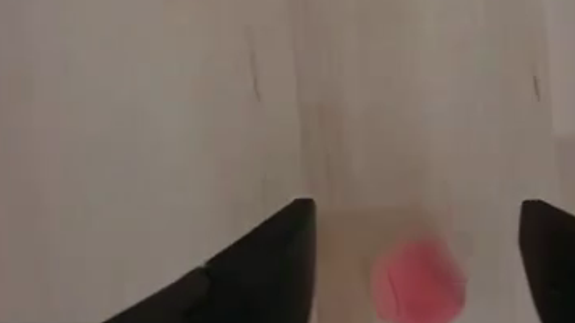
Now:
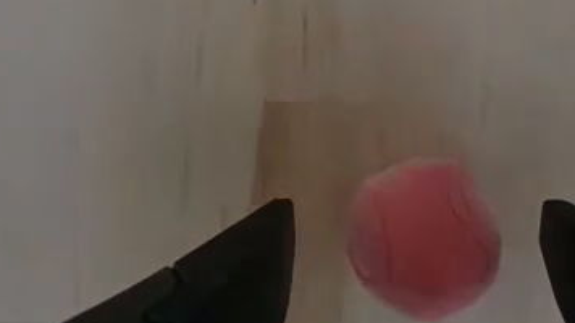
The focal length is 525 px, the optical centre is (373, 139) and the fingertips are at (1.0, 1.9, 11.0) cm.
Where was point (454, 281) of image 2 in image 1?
[438, 305]
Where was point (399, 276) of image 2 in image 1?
[404, 311]
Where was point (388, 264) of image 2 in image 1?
[396, 305]
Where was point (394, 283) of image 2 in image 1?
[401, 315]
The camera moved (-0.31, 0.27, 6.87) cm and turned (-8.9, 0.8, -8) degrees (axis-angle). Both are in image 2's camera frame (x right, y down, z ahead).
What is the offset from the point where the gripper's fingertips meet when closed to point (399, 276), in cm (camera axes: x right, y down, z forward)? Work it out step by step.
Same point in image 1: (404, 311)
Lens distortion: small
With the camera's turn undone = (404, 311) rotated by (8.9, -0.8, 8) degrees = (378, 227)
Disparity in y = 227 − 276 = -49 px
Pixels from centre = 227 − 139 = 88 px
Depth = (focal length × move down − pixels from centre × move ahead) / disparity = (525 × 0.27 − 88 × 6.87) / (-49) = (141.75 − 604.56) / (-49) = -462.81 / (-49) = 9.4 cm
Right of the camera = (x − centre x) × depth / focal length = (399 − 373) × 9.4 / 525 = 0.5 cm
Down from the camera = (y − centre y) × depth / focal length = (276 − 139) × 9.4 / 525 = 2.5 cm
From the fingertips = (right, down, depth) − fingertips = (0.5, 2.5, 9.4) − (1.0, 1.9, 11.0) = (-0.5, 0.6, -1.6) cm
Would closing now pinch that exact spot? yes
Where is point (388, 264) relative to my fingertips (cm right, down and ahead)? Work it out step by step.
Same point in image 1: (396, 305)
Lens distortion: small
With the camera's turn undone = (396, 305) rotated by (8.9, -0.8, 8) degrees = (371, 220)
Disparity in y = 220 − 264 = -44 px
Pixels from centre = 220 − 139 = 81 px
Depth = (focal length × move down − pixels from centre × move ahead) / disparity = (525 × 0.27 − 81 × 6.87) / (-44) = (141.75 − 556.47) / (-44) = -414.72 / (-44) = 9.4 cm
Right of the camera = (x − centre x) × depth / focal length = (388 − 373) × 9.4 / 525 = 0.3 cm
Down from the camera = (y − centre y) × depth / focal length = (264 − 139) × 9.4 / 525 = 2.2 cm
From the fingertips = (right, down, depth) − fingertips = (0.3, 2.2, 9.4) − (1.0, 1.9, 11.0) = (-0.7, 0.3, -1.6) cm
Would closing now pinch that exact spot? yes
